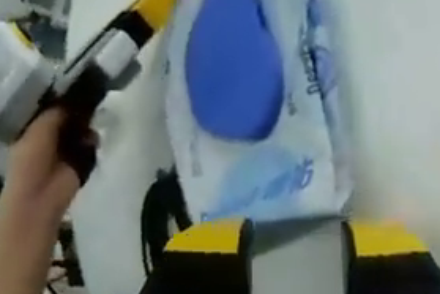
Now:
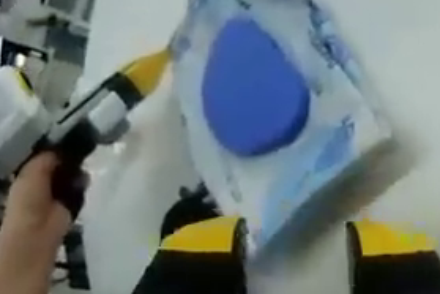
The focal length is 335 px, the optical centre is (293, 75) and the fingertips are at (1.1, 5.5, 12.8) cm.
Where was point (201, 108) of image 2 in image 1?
[183, 77]
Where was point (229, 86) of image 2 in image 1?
[212, 54]
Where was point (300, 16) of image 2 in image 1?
out of view
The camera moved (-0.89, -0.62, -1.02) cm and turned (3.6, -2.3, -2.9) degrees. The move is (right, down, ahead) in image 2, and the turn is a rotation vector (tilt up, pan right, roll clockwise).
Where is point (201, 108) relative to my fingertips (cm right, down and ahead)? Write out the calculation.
Match in image 1: (183, 77)
Lens distortion: too large to triangulate
Depth ≈ 22.9 cm
Right of the camera ≈ -6.5 cm
Down from the camera ≈ 2.3 cm
Offset = (right, down, depth) − fingertips = (-6.5, 2.3, 22.9) − (1.1, 5.5, 12.8) = (-7.6, -3.2, 10.1) cm
Would closing now pinch that exact spot? no
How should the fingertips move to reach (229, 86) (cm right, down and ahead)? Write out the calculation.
Match in image 1: (212, 54)
Lens distortion: too large to triangulate
Depth ≈ 20.8 cm
Right of the camera ≈ -4.1 cm
Down from the camera ≈ 0.6 cm
Offset = (right, down, depth) − fingertips = (-4.1, 0.6, 20.8) − (1.1, 5.5, 12.8) = (-5.2, -4.9, 8.0) cm
Would closing now pinch that exact spot? no
